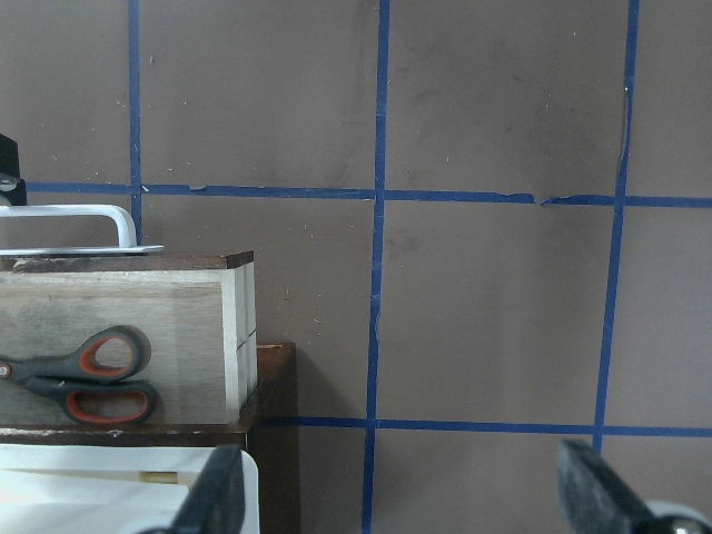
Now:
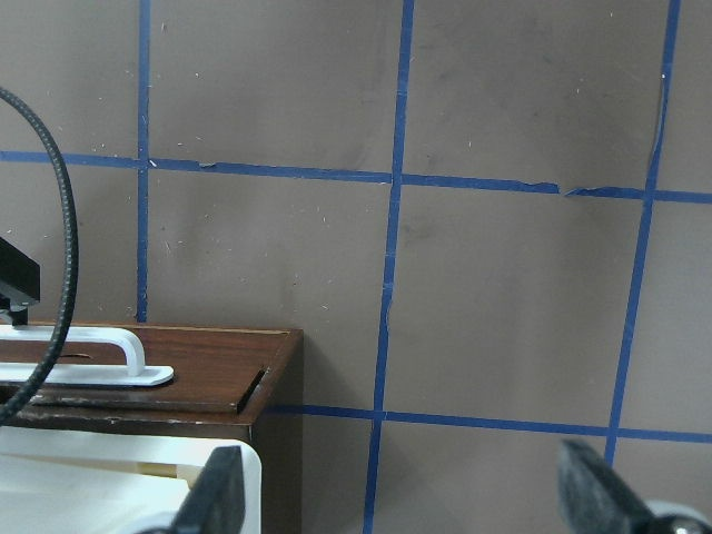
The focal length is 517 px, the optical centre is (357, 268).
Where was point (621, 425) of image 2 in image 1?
[605, 423]
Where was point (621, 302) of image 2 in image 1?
[599, 304]
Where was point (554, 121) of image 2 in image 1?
[526, 135]
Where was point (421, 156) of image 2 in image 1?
[401, 172]
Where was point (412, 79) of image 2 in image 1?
[390, 100]
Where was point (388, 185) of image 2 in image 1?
[372, 201]
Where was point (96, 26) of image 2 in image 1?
[87, 60]
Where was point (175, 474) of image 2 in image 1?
[176, 481]
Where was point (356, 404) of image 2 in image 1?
[349, 413]
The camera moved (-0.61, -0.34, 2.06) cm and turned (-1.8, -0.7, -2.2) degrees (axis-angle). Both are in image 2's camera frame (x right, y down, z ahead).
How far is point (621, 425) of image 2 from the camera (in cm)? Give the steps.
Match in image 1: (605, 423)
Lens distortion: small
With the camera's turn undone = (605, 423) rotated by (1.8, 0.7, 2.2) degrees = (605, 416)
Parallax in x = 605 - 621 = -16 px
Pixels from centre = 605 - 357 = 248 px
Depth = (focal length * move right - pixels from centre * move ahead) / parallax = (517 * (-0.61) - 248 * 2.06) / (-16) = (-315.37 - 510.88) / (-16) = -826.25 / (-16) = 51.6 cm
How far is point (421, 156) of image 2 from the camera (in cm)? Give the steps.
Match in image 1: (401, 172)
Lens distortion: small
With the camera's turn undone = (401, 172) rotated by (1.8, 0.7, 2.2) degrees = (412, 157)
Parallax in x = 412 - 421 = -9 px, too small to triangulate
Depth ≈ 48.6 cm
